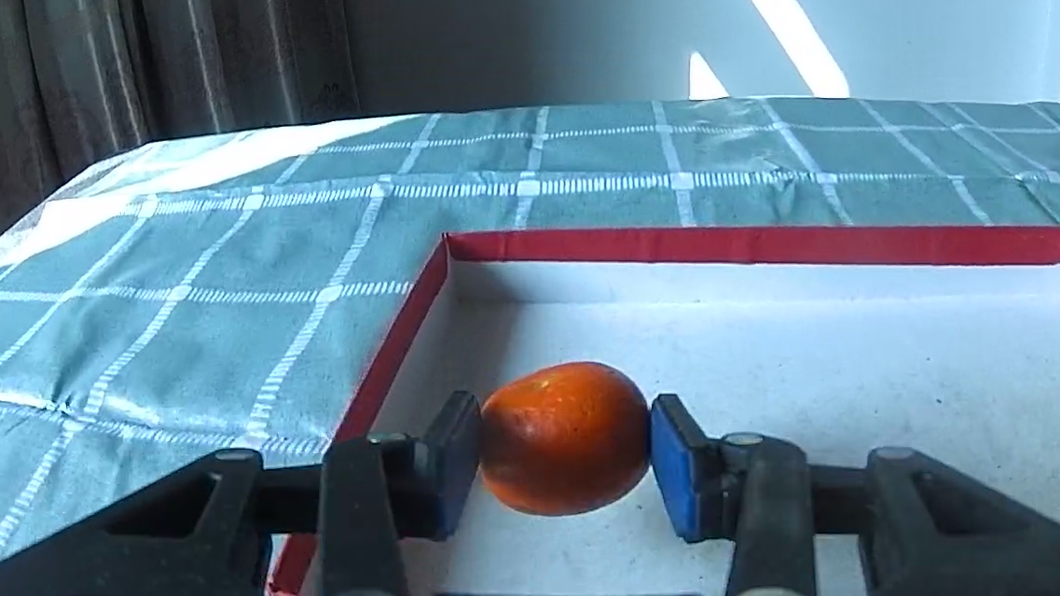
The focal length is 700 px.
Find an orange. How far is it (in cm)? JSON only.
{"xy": [565, 437], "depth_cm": 13.6}
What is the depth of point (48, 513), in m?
0.20
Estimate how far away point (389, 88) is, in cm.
123.7
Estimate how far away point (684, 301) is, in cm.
29.7
